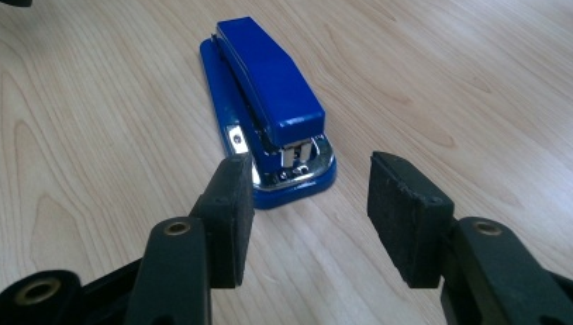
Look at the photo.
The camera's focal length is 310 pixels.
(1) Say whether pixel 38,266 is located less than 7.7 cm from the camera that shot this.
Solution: no
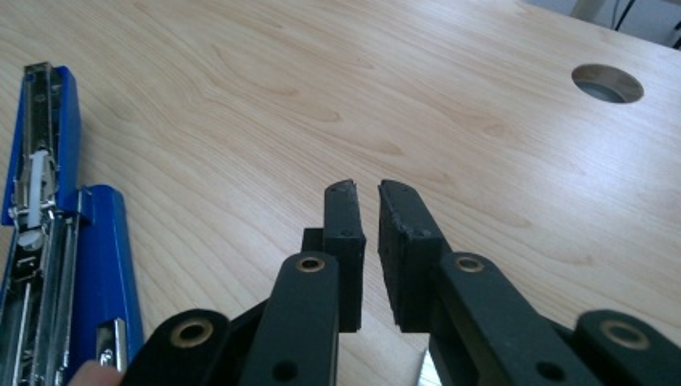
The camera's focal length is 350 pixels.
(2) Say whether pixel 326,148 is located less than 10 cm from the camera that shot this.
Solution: no
